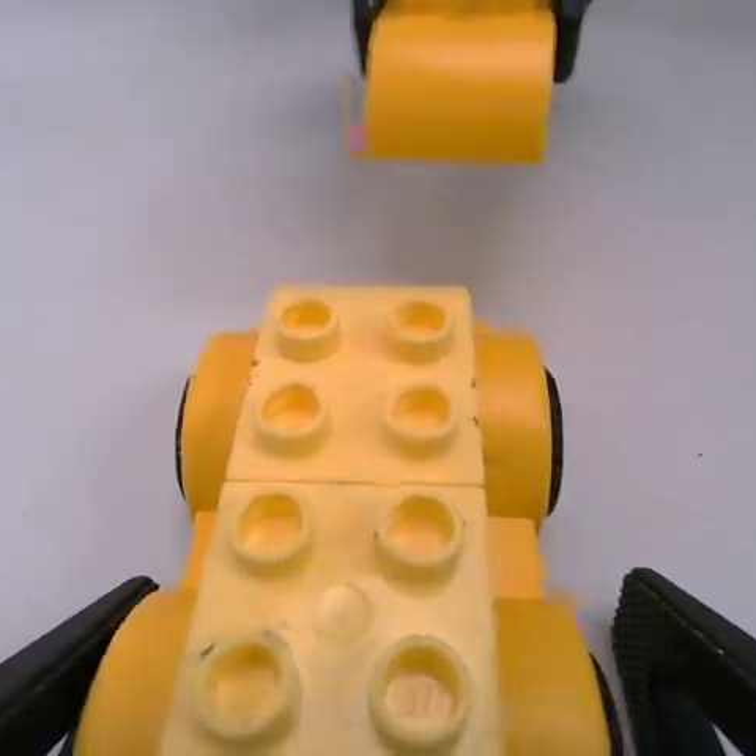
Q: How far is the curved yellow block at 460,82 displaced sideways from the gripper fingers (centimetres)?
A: Right by 1.2 cm
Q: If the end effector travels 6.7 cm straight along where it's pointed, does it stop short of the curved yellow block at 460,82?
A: No
